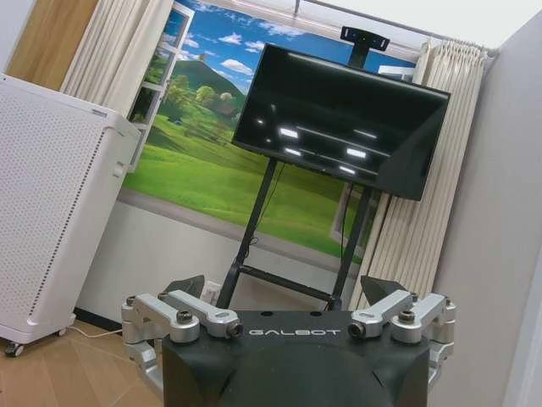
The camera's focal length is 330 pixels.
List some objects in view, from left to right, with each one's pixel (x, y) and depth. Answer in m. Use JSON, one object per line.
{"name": "white perforated cabinet", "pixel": [64, 160], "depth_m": 1.360}
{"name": "beige curtain", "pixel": [113, 56], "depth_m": 1.802}
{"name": "landscape wall mural", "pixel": [189, 158], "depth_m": 1.898}
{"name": "metal curtain rod", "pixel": [321, 28], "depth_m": 1.950}
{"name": "black TV stand", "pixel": [333, 299], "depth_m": 1.490}
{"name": "black flat-screen TV", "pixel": [348, 124], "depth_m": 1.628}
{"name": "black video conference camera", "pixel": [363, 41], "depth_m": 1.732}
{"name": "beige curtain", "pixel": [405, 245], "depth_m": 1.665}

